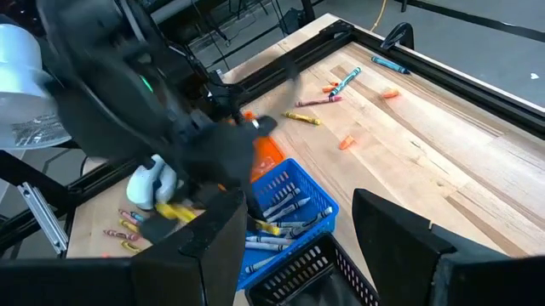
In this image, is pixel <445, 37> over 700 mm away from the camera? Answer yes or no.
yes
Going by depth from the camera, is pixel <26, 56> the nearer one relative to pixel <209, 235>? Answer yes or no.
no
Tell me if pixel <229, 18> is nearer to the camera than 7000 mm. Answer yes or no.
yes
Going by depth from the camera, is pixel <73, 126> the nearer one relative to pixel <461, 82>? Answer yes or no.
yes
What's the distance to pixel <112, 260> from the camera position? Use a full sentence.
The distance between the lens and pixel <112, 260> is 35 mm.
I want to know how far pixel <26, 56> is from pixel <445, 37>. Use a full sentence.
Between pixel <26, 56> and pixel <445, 37>, the distance is 2127 mm.
